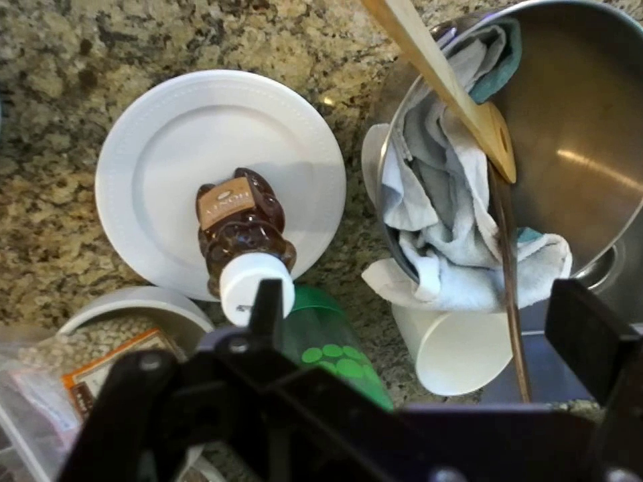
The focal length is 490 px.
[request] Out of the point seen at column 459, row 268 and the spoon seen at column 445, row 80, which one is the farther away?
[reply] point seen at column 459, row 268
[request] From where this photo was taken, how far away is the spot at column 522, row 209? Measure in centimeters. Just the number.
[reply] 40.8
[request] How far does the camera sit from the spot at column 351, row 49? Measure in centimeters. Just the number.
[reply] 37.3
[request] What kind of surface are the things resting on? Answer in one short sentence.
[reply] They are on a speckled, granite-like countertop.
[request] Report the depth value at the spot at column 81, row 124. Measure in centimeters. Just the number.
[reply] 34.8
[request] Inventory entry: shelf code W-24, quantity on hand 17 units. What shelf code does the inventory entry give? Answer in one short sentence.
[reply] The shelf code is W-24.
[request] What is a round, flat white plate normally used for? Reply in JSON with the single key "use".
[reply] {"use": "serving or holding food"}
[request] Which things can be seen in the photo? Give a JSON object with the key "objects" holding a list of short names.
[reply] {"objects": ["white plate", "brown bottle with a white cap", "green container", "metal bowl", "cloth", "wooden utensil", "thin brown stick-like utensil", "white cup", "plastic container with a packet in it", "black gripper"]}
